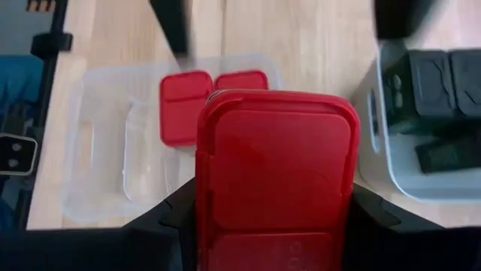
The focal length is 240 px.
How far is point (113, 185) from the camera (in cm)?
29.0
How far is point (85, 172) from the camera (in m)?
0.297
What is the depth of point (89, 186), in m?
0.293
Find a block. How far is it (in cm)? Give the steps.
Location: (275, 166)
Opposite edges: (195, 179), (352, 179)
Size in pixels = 352 - 195 = 157 px
Actual size: about 4.6 cm
Depth = focal length * actual size / size in pixels = 240 * 4.6 / 157 = 7.0 cm
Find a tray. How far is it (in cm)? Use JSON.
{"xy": [105, 150], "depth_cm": 30.0}
